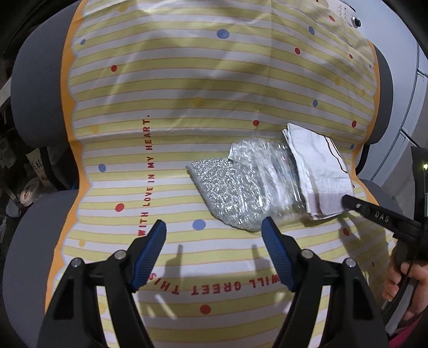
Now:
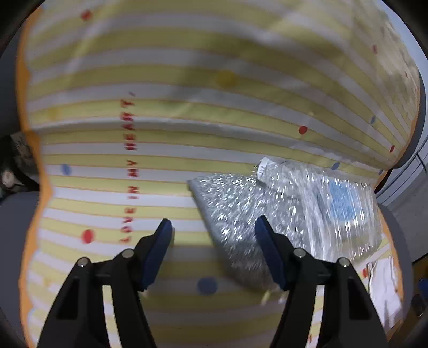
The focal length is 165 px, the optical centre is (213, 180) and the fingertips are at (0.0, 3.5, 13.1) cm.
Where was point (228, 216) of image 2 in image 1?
[215, 185]
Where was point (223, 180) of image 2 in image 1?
[208, 163]
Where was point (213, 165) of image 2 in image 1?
[200, 154]
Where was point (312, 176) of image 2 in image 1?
[269, 151]
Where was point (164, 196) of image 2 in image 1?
[171, 178]
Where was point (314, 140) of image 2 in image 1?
[267, 128]
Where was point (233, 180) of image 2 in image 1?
[214, 162]
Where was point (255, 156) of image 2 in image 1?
[226, 146]
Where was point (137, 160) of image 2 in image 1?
[153, 156]
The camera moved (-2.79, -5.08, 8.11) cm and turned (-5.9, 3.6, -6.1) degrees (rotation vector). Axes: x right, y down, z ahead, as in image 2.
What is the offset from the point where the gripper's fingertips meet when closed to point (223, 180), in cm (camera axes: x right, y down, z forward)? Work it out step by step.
Match in image 1: (208, 163)
Lens distortion: small
Without the rotation = (208, 163) rotated by (5.9, -3.6, 6.1) degrees = (200, 145)
Disparity in y = 145 − 180 = -35 px
Pixels from centre = 145 − 180 = -35 px
Depth = (focal length × move down − pixels from centre × move ahead) / disparity = (165 × (-5.08) − (-35) × 8.11) / (-35) = (-838.2 − (-283.85)) / (-35) = -554.35 / (-35) = 15.8 cm
Right of the camera = (x − centre x) × depth / focal length = (223 − 213) × 15.8 / 165 = 1.0 cm
Down from the camera = (y − centre y) × depth / focal length = (180 − 180) × 15.8 / 165 = 0.0 cm
Offset = (right, down, depth) − fingertips = (1.0, 0.0, 15.8) − (0.0, 3.5, 13.1) = (1.0, -3.5, 2.7) cm
Between the fingers? no
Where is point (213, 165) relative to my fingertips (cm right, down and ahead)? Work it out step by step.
Match in image 1: (200, 154)
Lens distortion: small
Without the rotation = (200, 154) rotated by (5.9, -3.6, 6.1) degrees = (193, 134)
Disparity in y = 134 − 165 = -31 px
Pixels from centre = 134 − 180 = -46 px
Depth = (focal length × move down − pixels from centre × move ahead) / disparity = (165 × (-5.08) − (-46) × 8.11) / (-31) = (-838.2 − (-373.06)) / (-31) = -465.14 / (-31) = 15.0 cm
Right of the camera = (x − centre x) × depth / focal length = (213 − 213) × 15.0 / 165 = 0.0 cm
Down from the camera = (y − centre y) × depth / focal length = (165 − 180) × 15.0 / 165 = -1.4 cm
Offset = (right, down, depth) − fingertips = (0.0, -1.4, 15.0) − (0.0, 3.5, 13.1) = (0.0, -4.9, 1.9) cm
Between the fingers? no
